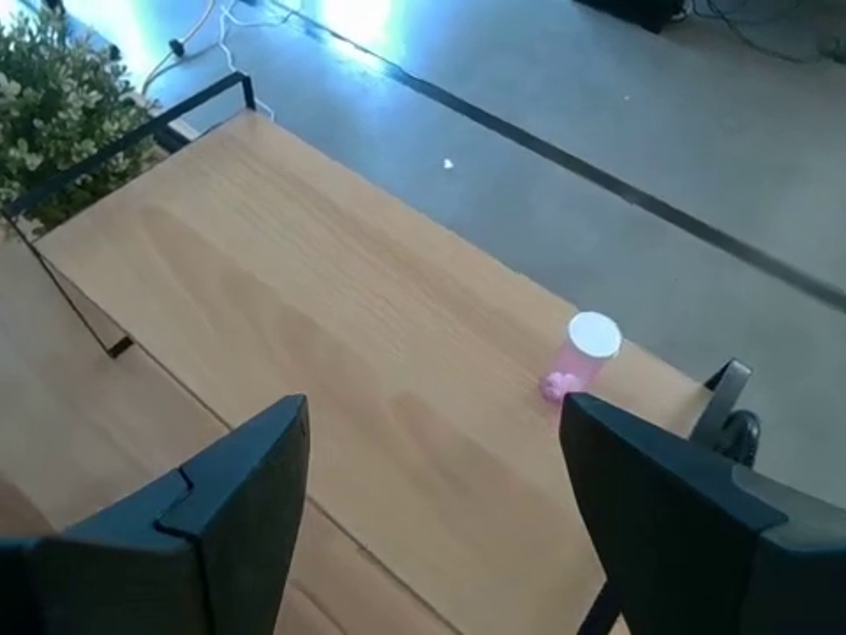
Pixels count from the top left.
Question: Determine if the end effector, advanced 300 mm along its pointing direction, would still be short of the pink bottle.
Answer: no

Question: Is it a move to the right to line the TCP up with the pink bottle?
Answer: yes

